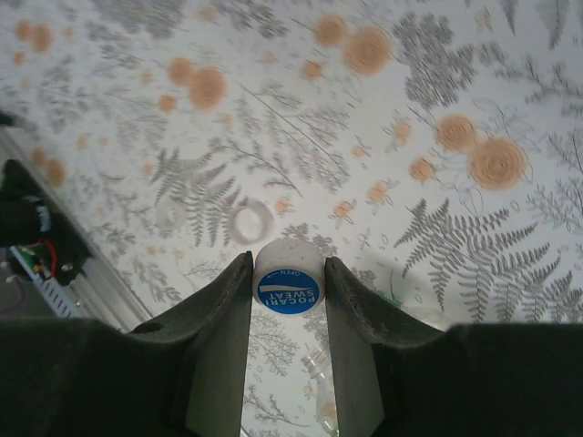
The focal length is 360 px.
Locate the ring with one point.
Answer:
(251, 220)

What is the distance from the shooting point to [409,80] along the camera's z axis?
30.7 cm

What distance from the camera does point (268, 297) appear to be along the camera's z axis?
13.9 centimetres

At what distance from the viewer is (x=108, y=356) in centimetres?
4.0

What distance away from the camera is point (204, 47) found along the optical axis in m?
0.383

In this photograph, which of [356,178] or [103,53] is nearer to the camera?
[356,178]

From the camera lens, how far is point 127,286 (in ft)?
1.491

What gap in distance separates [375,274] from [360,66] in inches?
7.48

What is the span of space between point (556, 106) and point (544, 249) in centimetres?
11.0

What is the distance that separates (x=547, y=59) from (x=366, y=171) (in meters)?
0.159

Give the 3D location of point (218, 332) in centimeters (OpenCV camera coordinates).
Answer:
(-1.6, 2.5, 7.8)

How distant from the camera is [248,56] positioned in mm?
364

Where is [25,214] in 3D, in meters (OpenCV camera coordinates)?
(-0.350, -0.004, 0.463)

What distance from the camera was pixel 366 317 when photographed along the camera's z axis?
84mm

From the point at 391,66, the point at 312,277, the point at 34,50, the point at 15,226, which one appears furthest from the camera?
the point at 34,50

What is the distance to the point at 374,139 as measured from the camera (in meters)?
0.321

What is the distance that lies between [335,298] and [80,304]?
0.494 meters

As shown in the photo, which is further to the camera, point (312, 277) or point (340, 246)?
point (340, 246)
